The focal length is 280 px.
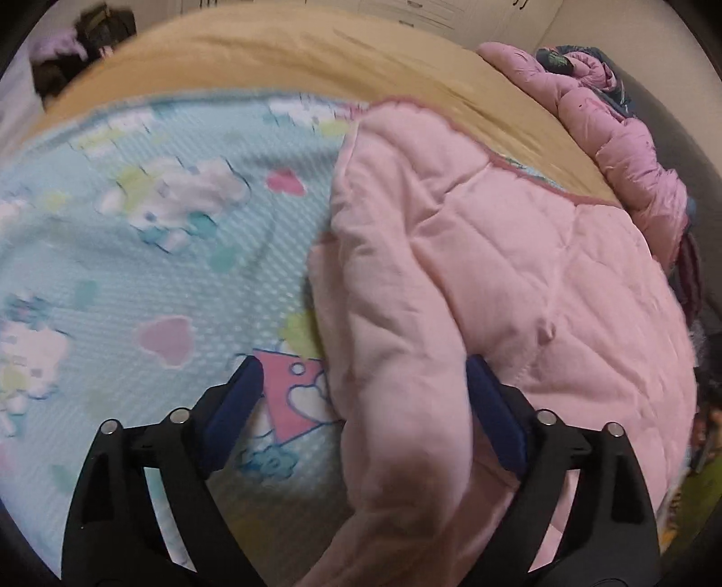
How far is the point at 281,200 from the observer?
0.554 ft

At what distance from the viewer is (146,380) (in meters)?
0.101

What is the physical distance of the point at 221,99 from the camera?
0.207 meters

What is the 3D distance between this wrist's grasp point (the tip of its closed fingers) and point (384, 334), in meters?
0.037

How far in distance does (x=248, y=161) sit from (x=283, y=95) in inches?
5.26

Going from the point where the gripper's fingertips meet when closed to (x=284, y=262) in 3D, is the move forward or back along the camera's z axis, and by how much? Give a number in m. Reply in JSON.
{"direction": "forward", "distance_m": 0.023}

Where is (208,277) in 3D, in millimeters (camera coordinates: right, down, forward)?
(-82, -5, 134)

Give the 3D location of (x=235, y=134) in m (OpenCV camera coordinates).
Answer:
(-0.101, -0.123, 0.184)

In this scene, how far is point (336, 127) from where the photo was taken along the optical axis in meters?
0.223

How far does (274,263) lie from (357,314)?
69 mm

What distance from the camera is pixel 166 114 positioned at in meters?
0.178

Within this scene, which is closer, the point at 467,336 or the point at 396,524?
the point at 396,524

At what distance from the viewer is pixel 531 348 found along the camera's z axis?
0.106 meters

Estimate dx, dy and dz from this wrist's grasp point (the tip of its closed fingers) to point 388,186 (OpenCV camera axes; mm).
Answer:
(14, -86, 3)

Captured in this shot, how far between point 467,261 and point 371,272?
48 mm

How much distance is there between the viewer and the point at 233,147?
17.2 cm

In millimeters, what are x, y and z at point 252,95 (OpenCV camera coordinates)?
(-112, -199, 221)

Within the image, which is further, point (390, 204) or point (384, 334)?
point (390, 204)

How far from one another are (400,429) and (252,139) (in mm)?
214

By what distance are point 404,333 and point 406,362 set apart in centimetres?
1.1

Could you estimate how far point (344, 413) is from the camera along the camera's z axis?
0.380 ft

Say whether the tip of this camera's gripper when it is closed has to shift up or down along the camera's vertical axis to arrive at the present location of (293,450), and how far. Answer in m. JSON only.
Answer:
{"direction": "down", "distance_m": 0.042}

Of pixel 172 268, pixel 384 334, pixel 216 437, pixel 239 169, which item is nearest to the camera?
pixel 216 437

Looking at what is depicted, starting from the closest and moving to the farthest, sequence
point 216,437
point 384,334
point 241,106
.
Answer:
point 216,437
point 384,334
point 241,106

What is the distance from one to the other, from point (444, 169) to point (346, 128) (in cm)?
12.0

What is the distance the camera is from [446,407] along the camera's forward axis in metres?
0.086

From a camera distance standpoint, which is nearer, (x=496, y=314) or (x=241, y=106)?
(x=496, y=314)
